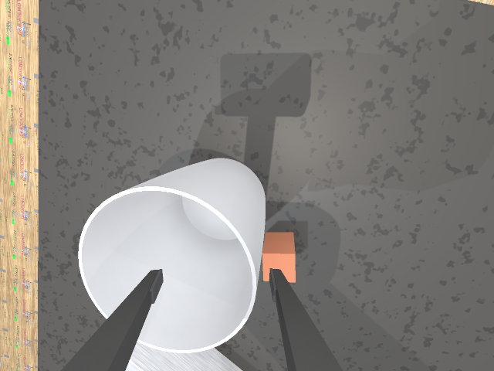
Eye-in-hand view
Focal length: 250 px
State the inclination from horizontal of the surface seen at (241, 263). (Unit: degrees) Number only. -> 88
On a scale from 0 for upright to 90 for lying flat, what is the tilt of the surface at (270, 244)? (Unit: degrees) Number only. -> 0
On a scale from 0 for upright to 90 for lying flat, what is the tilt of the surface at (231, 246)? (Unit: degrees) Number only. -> 4
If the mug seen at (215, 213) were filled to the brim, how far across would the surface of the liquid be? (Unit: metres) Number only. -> 0.078
